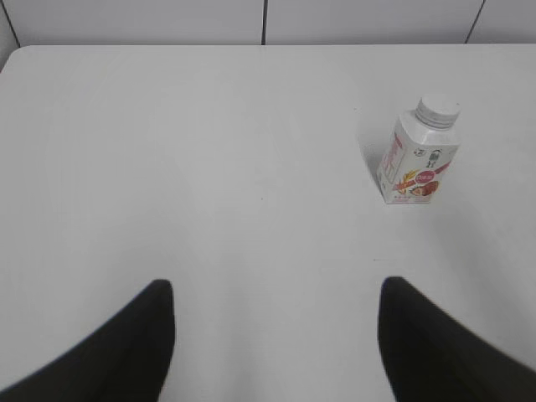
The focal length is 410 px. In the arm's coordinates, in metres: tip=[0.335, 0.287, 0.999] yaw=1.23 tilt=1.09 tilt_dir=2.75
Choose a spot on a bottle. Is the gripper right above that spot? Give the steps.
Bottle: at (418, 159)
Going straight down, the gripper lands: below the picture
Error right in the picture: about 0.146 m
Error up in the picture: about 0.217 m
Picture right, in the arm's axes = (cos(yaw), sin(yaw)) = (cos(1.23), sin(1.23)) = (0.334, 0.942)
Picture up, in the arm's axes = (-sin(yaw), cos(yaw)) = (-0.942, 0.334)
Move = error right * picture right + error up * picture up = 0.146 * (0.334, 0.942) + 0.217 * (-0.942, 0.334) = (-0.156, 0.210) m
Target = tip + move = (0.335, 0.287) + (-0.156, 0.210) = (0.179, 0.497) m
Length of the move = sqrt((-0.156)^2 + 0.210^2) = 0.262 m
Lined up (within 0.02 m)? 0.262 >= 0.02, so no
